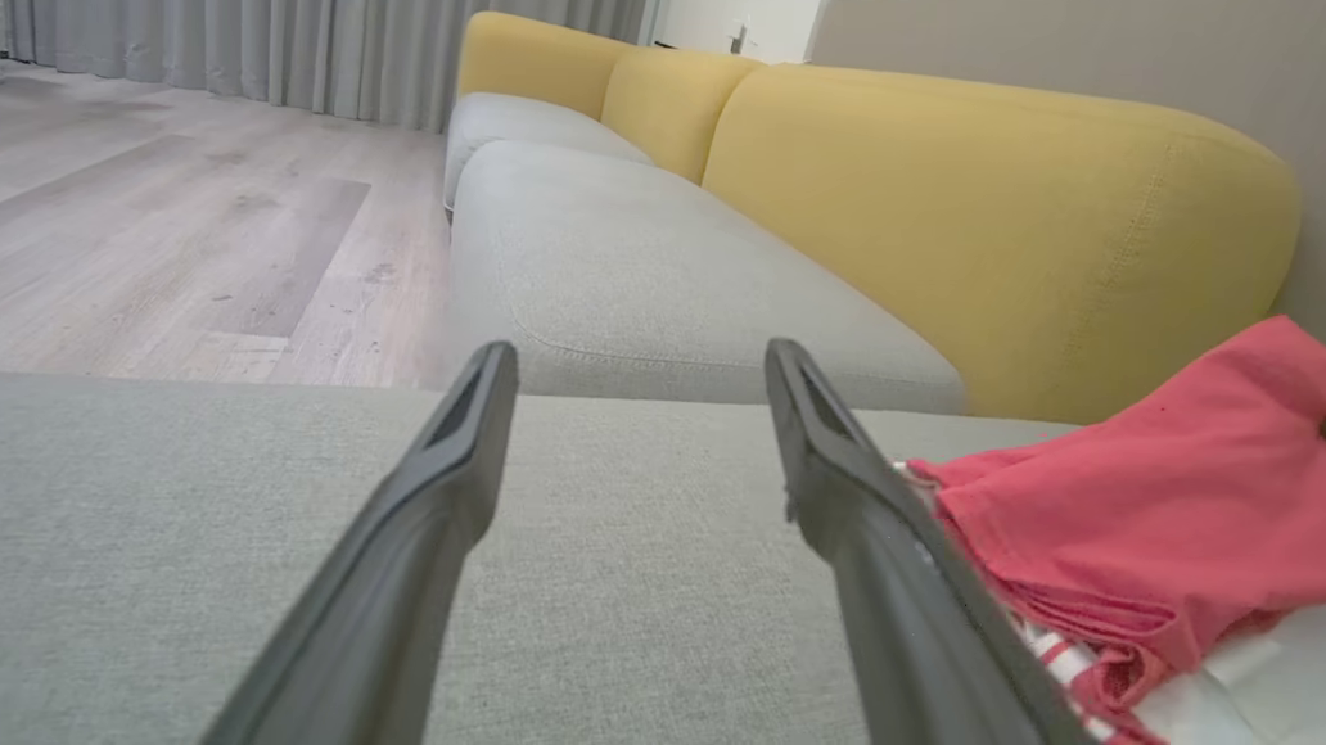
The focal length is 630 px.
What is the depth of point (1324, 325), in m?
0.689
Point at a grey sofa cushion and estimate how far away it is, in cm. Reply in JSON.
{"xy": [639, 287], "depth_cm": 66.2}
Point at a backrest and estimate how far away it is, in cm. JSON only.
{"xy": [1061, 226], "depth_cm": 69.2}
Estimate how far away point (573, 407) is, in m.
0.394
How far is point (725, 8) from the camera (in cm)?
240.9
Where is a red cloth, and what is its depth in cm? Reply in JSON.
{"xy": [1158, 528], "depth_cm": 26.2}
